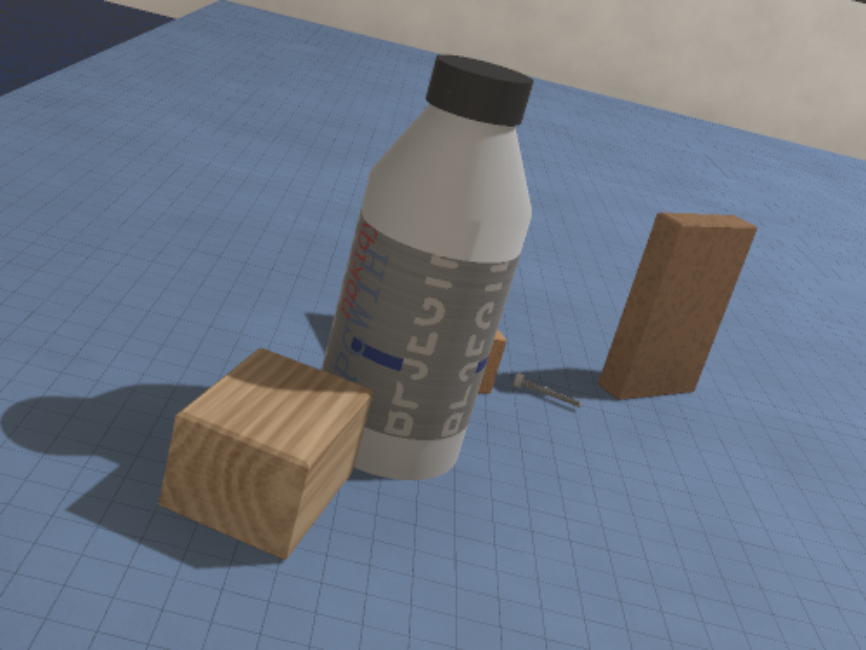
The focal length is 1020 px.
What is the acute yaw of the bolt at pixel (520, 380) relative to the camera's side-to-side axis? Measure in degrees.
20

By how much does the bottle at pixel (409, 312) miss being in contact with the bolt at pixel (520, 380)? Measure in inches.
2

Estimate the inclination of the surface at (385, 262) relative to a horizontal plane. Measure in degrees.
90

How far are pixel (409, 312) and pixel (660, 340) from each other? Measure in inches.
6

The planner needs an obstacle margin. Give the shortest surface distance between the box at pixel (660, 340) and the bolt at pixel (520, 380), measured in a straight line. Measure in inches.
1

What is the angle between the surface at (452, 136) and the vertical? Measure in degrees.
27

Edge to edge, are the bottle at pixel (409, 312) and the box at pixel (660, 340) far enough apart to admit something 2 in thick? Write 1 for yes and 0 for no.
1

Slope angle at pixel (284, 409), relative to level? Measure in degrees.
0

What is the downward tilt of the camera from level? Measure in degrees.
23

